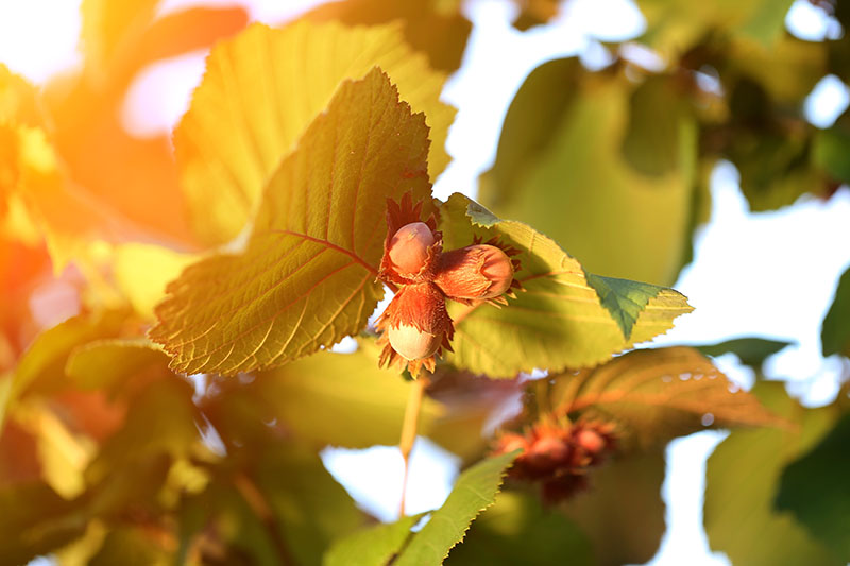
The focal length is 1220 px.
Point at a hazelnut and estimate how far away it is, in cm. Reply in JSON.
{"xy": [411, 247], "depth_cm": 34.2}
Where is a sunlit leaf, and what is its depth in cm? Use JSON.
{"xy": [303, 243], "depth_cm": 35.0}
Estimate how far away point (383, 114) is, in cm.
33.6
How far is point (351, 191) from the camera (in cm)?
35.1
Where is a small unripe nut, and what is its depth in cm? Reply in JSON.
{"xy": [475, 272], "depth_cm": 34.6}
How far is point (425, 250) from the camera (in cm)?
34.3
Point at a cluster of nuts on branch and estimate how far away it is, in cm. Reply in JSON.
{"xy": [434, 285], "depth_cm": 35.5}
